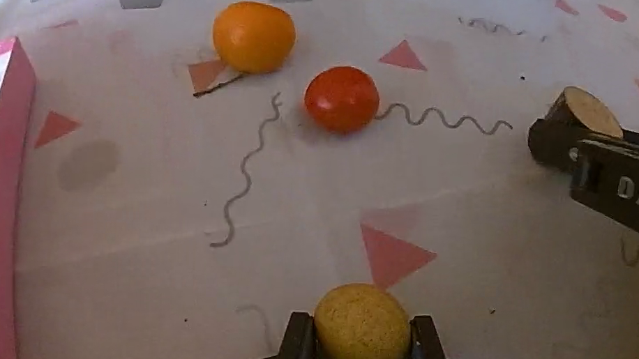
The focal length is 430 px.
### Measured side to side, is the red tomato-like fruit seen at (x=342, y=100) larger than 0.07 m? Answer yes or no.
No

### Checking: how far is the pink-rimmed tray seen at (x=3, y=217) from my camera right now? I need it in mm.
~118 mm

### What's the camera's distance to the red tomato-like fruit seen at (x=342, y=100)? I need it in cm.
~16.5 cm

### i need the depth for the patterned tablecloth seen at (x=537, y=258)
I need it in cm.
~14.7 cm

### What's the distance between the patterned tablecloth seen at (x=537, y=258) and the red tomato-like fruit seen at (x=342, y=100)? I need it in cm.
~9.6 cm

